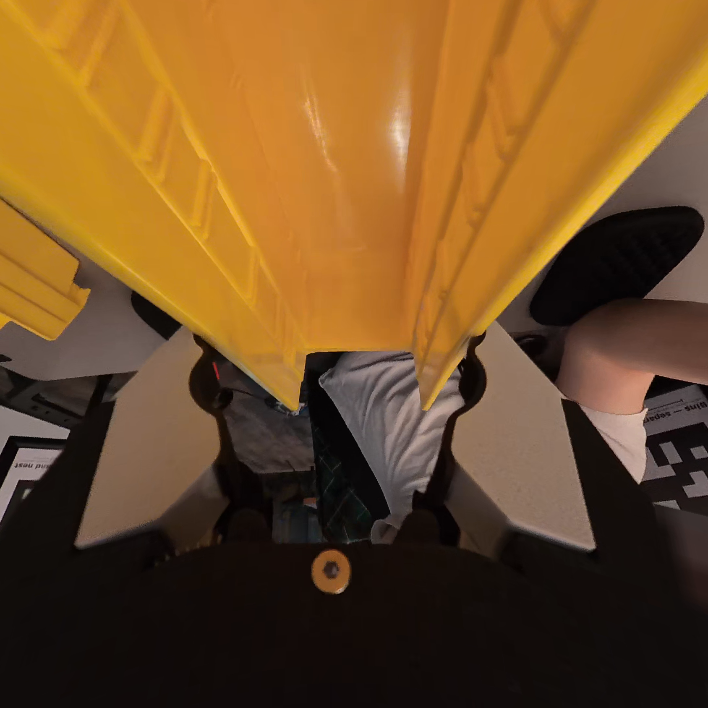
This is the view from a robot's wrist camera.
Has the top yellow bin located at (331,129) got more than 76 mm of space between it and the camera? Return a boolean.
True

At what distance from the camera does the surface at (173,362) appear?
Its depth is about 97 mm.

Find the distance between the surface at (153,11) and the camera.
It's about 84 mm away.

